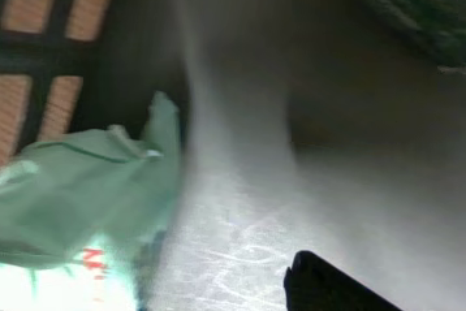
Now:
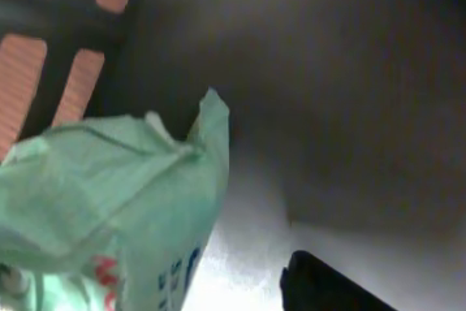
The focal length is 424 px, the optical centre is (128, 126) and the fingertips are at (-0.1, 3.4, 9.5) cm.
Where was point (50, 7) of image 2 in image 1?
[29, 47]
